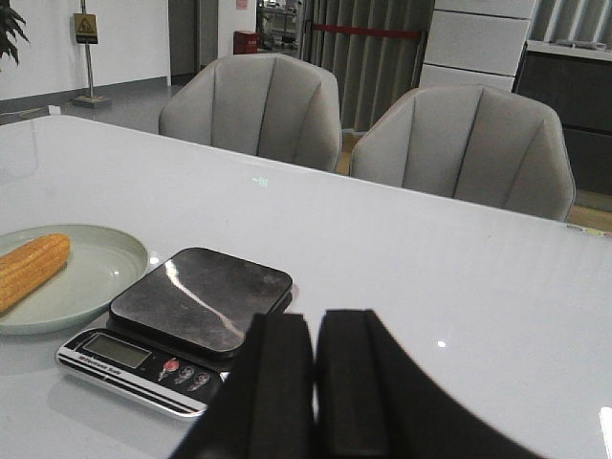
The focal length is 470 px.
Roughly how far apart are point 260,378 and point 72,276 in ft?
1.63

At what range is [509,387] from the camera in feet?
1.45

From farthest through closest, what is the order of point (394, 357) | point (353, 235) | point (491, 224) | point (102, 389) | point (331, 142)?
point (331, 142) > point (491, 224) > point (353, 235) > point (102, 389) > point (394, 357)

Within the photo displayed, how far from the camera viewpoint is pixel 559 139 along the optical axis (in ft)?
3.30

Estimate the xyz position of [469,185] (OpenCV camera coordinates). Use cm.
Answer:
(39.5, -7.9, 112.6)

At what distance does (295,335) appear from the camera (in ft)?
0.32

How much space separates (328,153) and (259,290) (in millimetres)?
690

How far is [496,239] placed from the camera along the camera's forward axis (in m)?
0.73

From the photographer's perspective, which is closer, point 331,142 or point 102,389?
point 102,389

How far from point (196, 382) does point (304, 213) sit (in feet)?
1.35

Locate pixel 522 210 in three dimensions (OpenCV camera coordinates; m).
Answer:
(0.474, -0.016, 1.025)

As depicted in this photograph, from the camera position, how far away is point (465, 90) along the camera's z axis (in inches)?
44.74

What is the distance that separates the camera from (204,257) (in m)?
0.52

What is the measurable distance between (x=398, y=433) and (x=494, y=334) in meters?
0.49

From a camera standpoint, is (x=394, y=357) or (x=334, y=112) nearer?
(x=394, y=357)

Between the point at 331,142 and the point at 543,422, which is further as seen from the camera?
the point at 331,142

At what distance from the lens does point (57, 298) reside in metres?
0.48

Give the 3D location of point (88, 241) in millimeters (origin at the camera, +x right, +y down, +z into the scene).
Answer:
(-260, 28, 575)

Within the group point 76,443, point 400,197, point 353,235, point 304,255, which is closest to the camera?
point 76,443

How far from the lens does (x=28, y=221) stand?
64.2 centimetres

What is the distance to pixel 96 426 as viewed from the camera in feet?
1.18

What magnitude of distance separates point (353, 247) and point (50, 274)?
376mm

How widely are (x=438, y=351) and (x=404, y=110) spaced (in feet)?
2.53
